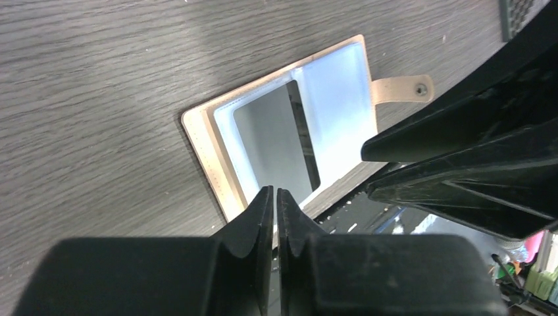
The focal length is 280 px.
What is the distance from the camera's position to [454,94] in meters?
0.144

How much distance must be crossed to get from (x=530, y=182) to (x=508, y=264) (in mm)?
776

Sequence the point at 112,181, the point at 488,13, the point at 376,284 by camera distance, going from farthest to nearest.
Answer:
1. the point at 488,13
2. the point at 112,181
3. the point at 376,284

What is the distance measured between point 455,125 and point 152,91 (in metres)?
0.158

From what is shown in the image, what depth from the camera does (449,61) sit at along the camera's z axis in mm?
325

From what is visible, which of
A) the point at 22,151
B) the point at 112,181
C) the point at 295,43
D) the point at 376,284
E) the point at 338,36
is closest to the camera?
the point at 376,284

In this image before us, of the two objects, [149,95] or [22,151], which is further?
[149,95]

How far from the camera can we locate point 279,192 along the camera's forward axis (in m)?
0.136

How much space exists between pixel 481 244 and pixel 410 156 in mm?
539

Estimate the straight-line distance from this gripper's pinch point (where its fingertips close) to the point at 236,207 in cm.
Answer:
4.3

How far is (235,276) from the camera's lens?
4.7cm

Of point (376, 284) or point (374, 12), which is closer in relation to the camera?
point (376, 284)

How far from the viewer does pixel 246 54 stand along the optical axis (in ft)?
0.554

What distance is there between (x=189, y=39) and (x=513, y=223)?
7.50 inches

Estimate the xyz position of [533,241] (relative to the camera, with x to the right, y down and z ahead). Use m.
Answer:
(0.633, 0.206, 0.700)

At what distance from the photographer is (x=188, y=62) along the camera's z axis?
15.0 centimetres

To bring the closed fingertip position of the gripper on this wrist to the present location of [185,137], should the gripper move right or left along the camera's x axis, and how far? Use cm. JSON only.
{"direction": "left", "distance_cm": 4.9}

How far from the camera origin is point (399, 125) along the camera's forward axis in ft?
0.511

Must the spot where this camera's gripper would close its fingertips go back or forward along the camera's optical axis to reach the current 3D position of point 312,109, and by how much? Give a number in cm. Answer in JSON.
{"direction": "forward", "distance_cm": 5.1}

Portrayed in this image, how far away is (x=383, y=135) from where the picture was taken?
0.159 m

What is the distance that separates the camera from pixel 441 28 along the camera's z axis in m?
0.299

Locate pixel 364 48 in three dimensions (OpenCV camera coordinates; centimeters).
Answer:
(6.9, -8.8, 22.6)

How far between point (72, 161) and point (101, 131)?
0.018 m

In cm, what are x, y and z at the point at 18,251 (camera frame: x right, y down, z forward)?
(-11.4, 4.0, 12.3)

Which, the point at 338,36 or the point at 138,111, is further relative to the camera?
the point at 338,36

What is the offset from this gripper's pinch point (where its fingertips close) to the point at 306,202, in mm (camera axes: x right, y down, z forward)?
(25, 16, 76)

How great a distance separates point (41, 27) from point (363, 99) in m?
0.201
